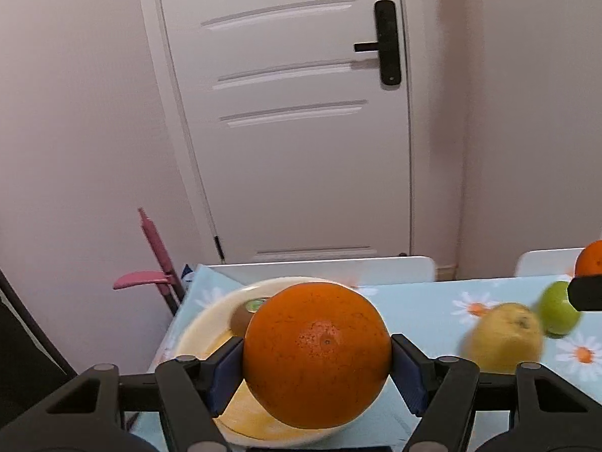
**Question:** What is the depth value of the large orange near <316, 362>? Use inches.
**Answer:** Roughly 4.8 inches from the viewpoint.

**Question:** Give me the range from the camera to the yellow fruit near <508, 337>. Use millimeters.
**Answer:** Approximately 273 millimeters.

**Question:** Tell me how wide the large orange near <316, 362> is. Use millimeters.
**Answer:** That'd be about 53 millimeters.

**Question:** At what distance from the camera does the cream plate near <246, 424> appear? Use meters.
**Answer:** Depth: 0.291 meters.

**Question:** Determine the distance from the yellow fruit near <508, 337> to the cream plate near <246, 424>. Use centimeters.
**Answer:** Straight line: 22.9 centimeters.

